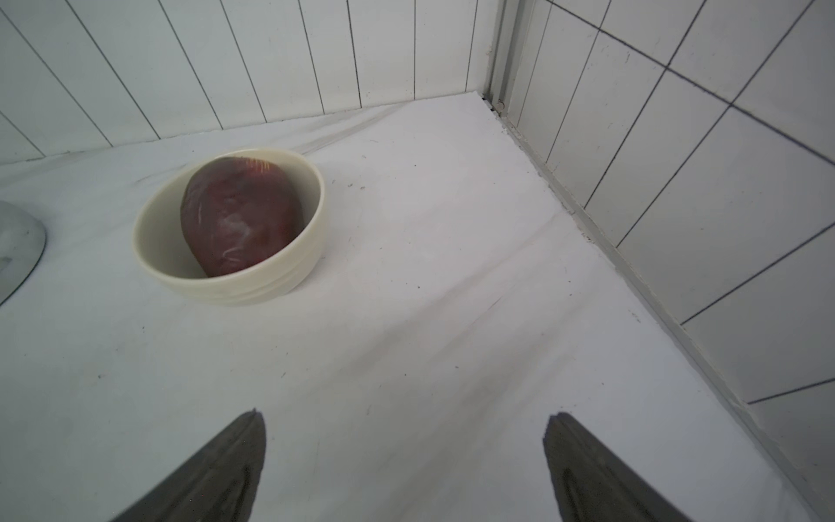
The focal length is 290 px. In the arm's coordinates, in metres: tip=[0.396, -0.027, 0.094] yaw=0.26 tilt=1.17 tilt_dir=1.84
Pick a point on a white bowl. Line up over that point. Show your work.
White bowl: pixel (271, 278)
Spot straight below the gripper: (410, 467)
Offset right in the picture ≈ -0.079 m
Offset up in the picture ≈ 0.077 m
Picture right, in the arm's axes = (cos(yaw), sin(yaw)) = (cos(0.26), sin(0.26)) = (0.966, 0.257)
Picture up, in the arm's axes = (-sin(yaw), cos(yaw)) = (-0.257, 0.966)
Move = offset right · picture right + offset up · picture up = -0.079 · (0.966, 0.257) + 0.077 · (-0.257, 0.966) = (-0.096, 0.054) m
Target = tip + move = (0.396, -0.027) + (-0.096, 0.054) = (0.300, 0.027) m
Distance to move = √((-0.096)² + 0.054²) = 0.110 m
Lined up already (within 0.02 m)? 0.110 ≥ 0.02, so no
